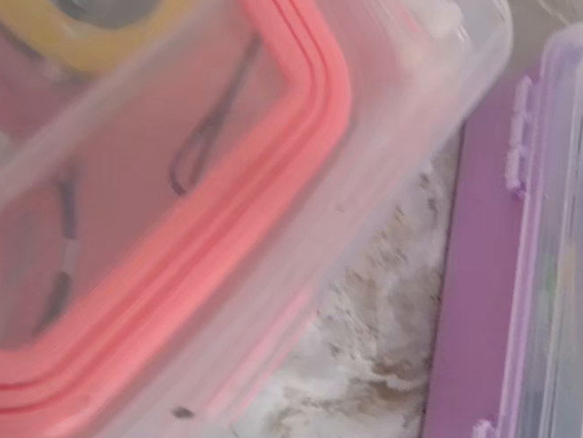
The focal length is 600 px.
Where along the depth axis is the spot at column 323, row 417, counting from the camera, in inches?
11.1 in.
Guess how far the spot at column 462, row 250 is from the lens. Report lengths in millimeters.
About 302 mm.
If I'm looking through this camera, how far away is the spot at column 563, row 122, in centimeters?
Roughly 25.5 cm from the viewpoint.
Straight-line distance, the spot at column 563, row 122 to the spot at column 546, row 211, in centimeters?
It comes to 4.0 cm.
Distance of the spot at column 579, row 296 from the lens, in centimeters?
The spot at column 579, row 296 sits about 24.5 cm away.
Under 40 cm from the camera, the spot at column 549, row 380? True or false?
true
